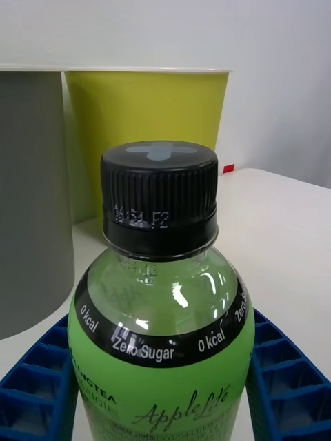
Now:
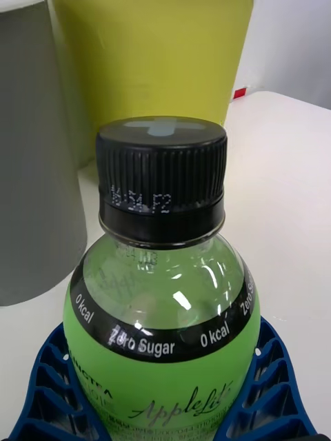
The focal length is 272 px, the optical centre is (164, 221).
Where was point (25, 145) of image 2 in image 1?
[25, 173]
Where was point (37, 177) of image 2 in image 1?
[31, 204]
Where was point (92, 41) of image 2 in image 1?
[94, 107]
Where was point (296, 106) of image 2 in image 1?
[277, 180]
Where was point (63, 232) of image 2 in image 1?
[49, 266]
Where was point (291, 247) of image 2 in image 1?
[276, 295]
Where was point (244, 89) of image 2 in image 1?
[231, 165]
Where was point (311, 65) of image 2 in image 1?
[289, 150]
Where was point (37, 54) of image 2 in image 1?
[46, 106]
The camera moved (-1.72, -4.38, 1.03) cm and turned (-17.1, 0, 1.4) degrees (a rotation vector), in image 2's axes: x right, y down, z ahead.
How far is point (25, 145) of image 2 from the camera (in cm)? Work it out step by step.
Same point in image 1: (25, 173)
Lens distortion: small
Without the rotation = (25, 173) rotated by (17.1, 0, -1.4) degrees = (8, 86)
Disparity in y = 86 - 145 = -59 px
Pixels from centre = 86 - 221 = -135 px
Depth = (focal length * move down - pixels from centre * move ahead) / disparity = (272 * (-4.38) - (-135) * 1.03) / (-59) = (-1191.36 - (-139.05)) / (-59) = -1052.31 / (-59) = 17.8 cm
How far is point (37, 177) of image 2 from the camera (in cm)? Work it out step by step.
Same point in image 1: (31, 204)
Lens distortion: small
Without the rotation = (31, 204) rotated by (17.1, 0, -1.4) degrees = (21, 122)
Disparity in y = 122 - 177 = -55 px
Pixels from centre = 122 - 221 = -99 px
Depth = (focal length * move down - pixels from centre * move ahead) / disparity = (272 * (-4.38) - (-99) * 1.03) / (-55) = (-1191.36 - (-101.97)) / (-55) = -1089.39 / (-55) = 19.8 cm
